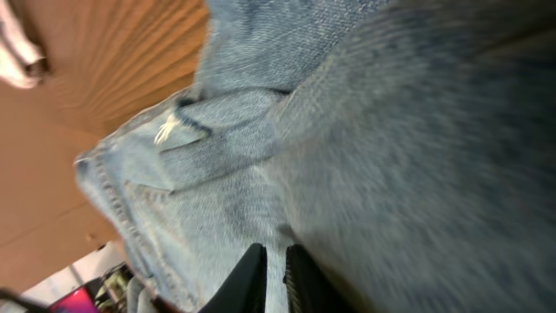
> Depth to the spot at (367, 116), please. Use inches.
About 3.0 inches.
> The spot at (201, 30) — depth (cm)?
About 13.1 centimeters.
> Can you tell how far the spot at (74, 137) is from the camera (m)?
About 0.536 meters.
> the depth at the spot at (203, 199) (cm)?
About 16.3 centimeters.
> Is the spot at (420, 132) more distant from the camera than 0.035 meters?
Yes.
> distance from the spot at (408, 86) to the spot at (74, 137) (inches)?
About 24.7 inches.
